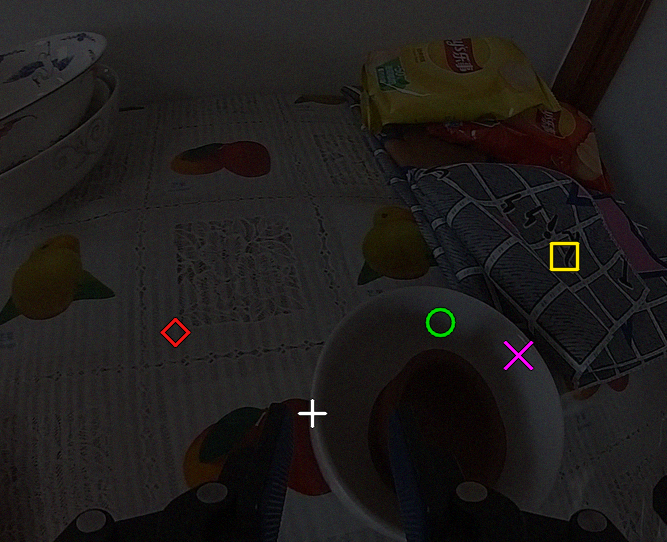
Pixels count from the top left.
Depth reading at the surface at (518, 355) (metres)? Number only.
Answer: 0.188
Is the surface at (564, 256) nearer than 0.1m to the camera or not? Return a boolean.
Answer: False
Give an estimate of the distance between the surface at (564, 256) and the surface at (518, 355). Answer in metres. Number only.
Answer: 0.142
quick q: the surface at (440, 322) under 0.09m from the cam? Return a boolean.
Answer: False
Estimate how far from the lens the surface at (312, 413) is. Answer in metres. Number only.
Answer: 0.146
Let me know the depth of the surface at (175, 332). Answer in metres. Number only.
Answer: 0.221
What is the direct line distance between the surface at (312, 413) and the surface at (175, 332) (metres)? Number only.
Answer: 0.113
